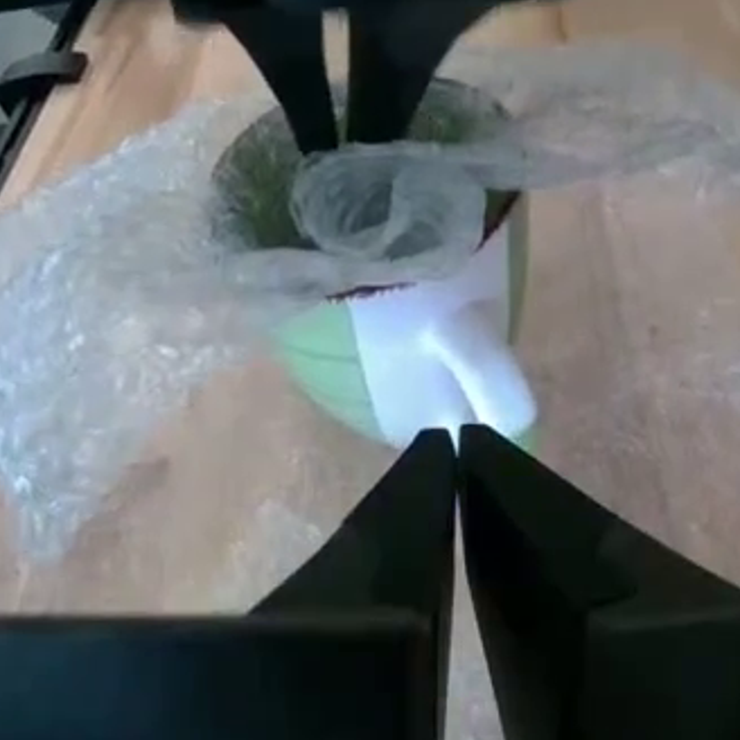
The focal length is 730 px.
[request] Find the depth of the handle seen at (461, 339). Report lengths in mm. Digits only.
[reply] 175
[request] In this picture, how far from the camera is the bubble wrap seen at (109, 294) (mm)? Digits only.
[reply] 187
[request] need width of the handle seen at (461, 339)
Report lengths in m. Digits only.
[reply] 0.015
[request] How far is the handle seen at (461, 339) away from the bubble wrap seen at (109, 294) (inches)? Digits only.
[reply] 3.6
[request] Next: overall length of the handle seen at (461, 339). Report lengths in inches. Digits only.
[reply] 1.3
